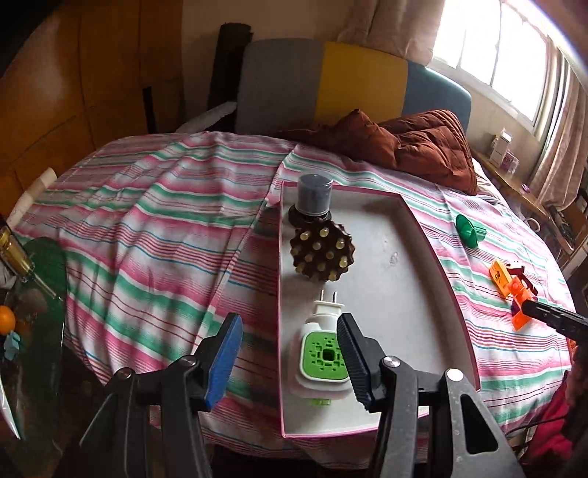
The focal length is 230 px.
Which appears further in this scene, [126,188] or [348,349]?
[126,188]

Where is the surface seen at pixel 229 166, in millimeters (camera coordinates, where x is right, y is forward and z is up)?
(-109, 384, 166)

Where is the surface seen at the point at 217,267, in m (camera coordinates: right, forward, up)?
(-0.078, 0.238, -0.012)

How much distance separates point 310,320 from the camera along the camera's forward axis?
16.4cm

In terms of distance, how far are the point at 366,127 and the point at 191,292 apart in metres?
0.442

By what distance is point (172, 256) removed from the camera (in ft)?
0.799

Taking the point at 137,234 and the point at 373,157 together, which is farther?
the point at 373,157

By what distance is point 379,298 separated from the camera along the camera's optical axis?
22.5 centimetres

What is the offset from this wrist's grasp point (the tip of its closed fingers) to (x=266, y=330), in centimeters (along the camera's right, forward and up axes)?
(-2.0, 6.7, -3.2)

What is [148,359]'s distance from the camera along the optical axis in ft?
0.533

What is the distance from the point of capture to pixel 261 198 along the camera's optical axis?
1.057 feet

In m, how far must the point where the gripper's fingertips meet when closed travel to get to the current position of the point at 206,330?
0.097

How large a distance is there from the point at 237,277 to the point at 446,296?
0.234 metres

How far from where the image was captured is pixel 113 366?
151 millimetres

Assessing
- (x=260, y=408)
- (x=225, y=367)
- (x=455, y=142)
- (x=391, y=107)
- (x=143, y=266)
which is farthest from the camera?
(x=391, y=107)

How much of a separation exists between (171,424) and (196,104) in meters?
1.580

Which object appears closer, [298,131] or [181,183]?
[181,183]

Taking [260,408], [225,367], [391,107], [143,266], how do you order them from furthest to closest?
1. [391,107]
2. [143,266]
3. [260,408]
4. [225,367]

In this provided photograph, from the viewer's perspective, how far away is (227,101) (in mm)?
890

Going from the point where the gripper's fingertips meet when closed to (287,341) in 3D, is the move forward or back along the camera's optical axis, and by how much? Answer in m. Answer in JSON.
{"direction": "forward", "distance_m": 0.058}

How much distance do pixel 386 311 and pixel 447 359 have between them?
92mm

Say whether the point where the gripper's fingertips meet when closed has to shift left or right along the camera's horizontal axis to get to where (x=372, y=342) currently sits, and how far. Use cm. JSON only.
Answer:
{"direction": "right", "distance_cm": 3.7}

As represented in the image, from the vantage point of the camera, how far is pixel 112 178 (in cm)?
35.7

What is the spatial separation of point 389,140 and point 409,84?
62.8 cm

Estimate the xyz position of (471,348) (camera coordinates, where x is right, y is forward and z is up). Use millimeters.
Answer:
(180, 155, -90)

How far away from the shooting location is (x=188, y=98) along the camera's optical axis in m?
1.087

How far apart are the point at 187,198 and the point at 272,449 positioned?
13.59 inches
